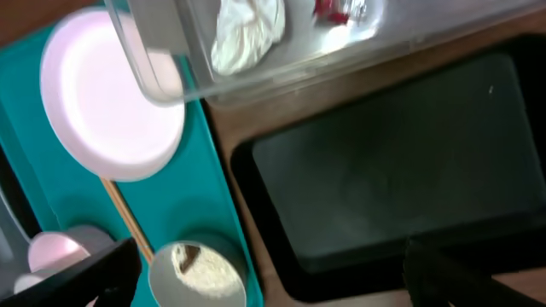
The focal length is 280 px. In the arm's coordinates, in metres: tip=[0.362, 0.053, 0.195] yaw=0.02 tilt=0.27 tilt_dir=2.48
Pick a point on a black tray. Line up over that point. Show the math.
Black tray: at (412, 165)
Where the gripper would land: (313, 138)
Offset right in the picture ≈ 0.097 m
Offset up in the picture ≈ -0.021 m
Picture right, in the arm's axes = (cos(yaw), sin(yaw)) = (cos(0.02), sin(0.02)) = (1.000, 0.020)
Picture up, in the arm's axes = (-sin(yaw), cos(yaw)) = (-0.020, 1.000)
Move = offset right × picture right + offset up × picture up = 0.097 × (1.000, 0.020) + (-0.021) × (-0.020, 1.000) = (0.097, -0.019) m
New position = tip + move = (0.362, 0.053) + (0.097, -0.019) = (0.459, 0.034) m
Length of the move = √(0.097² + (-0.019)²) = 0.099 m
Already lined up (within 0.02 m)? 0.099 ≥ 0.02, so no
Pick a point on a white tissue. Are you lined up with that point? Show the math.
White tissue: at (251, 18)
Where the gripper would land: (313, 138)
Offset right in the picture ≈ -0.052 m
Offset up in the picture ≈ 0.107 m
Picture right, in the arm's axes = (cos(yaw), sin(yaw)) = (cos(0.02), sin(0.02)) = (1.000, 0.020)
Picture up, in the arm's axes = (-sin(yaw), cos(yaw)) = (-0.020, 1.000)
Move = offset right × picture right + offset up × picture up = -0.052 × (1.000, 0.020) + 0.107 × (-0.020, 1.000) = (-0.054, 0.106) m
New position = tip + move = (0.362, 0.053) + (-0.054, 0.106) = (0.308, 0.159) m
Length of the move = √((-0.054)² + 0.106²) = 0.119 m
Lined up (within 0.02 m)? 0.119 ≥ 0.02, so no
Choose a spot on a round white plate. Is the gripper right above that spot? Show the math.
Round white plate: at (118, 132)
Where the gripper would land: (313, 138)
Offset right in the picture ≈ -0.231 m
Offset up in the picture ≈ -0.005 m (as if seen from straight overhead; perspective puts the point's pixel above the landing spot)
Picture right, in the arm's axes = (cos(yaw), sin(yaw)) = (cos(0.02), sin(0.02)) = (1.000, 0.020)
Picture up, in the arm's axes = (-sin(yaw), cos(yaw)) = (-0.020, 1.000)
Move = offset right × picture right + offset up × picture up = -0.231 × (1.000, 0.020) + (-0.005) × (-0.020, 1.000) = (-0.231, -0.010) m
New position = tip + move = (0.362, 0.053) + (-0.231, -0.010) = (0.131, 0.043) m
Length of the move = √((-0.231)² + (-0.010)²) = 0.231 m
Lined up (within 0.02 m)? 0.231 ≥ 0.02, so no
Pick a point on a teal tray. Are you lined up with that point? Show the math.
Teal tray: at (179, 201)
Where the gripper would land: (313, 138)
Offset right in the picture ≈ -0.160 m
Offset up in the picture ≈ -0.089 m
Picture right, in the arm's axes = (cos(yaw), sin(yaw)) = (cos(0.02), sin(0.02)) = (1.000, 0.020)
Picture up, in the arm's axes = (-sin(yaw), cos(yaw)) = (-0.020, 1.000)
Move = offset right × picture right + offset up × picture up = -0.160 × (1.000, 0.020) + (-0.089) × (-0.020, 1.000) = (-0.158, -0.092) m
New position = tip + move = (0.362, 0.053) + (-0.158, -0.092) = (0.204, -0.039) m
Length of the move = √((-0.158)² + (-0.092)²) = 0.183 m
Lined up (within 0.02 m)? 0.183 ≥ 0.02, so no
